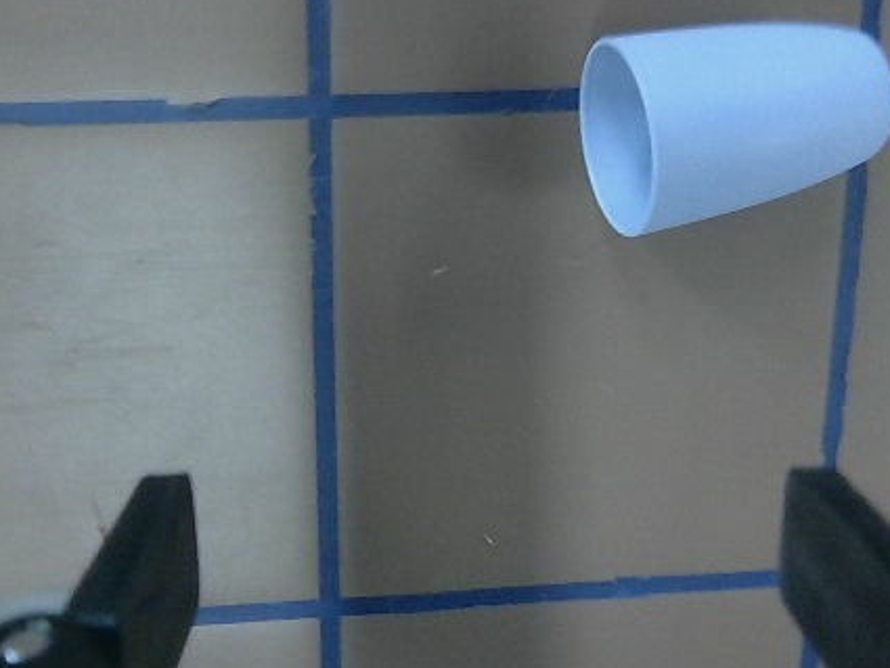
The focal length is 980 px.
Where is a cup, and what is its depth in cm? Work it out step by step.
Pixel: (708, 120)
Endpoints: (728, 25), (748, 206)
Size in the image = sqrt((748 - 728)^2 + (206 - 25)^2) = 182 px
Physical size ≈ 6.9 cm
Depth = focal length * physical size / size in the image = 980 * 6.9 / 182 = 37.2 cm
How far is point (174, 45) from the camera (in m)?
0.41
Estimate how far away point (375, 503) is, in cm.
45.7
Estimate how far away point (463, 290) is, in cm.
43.7
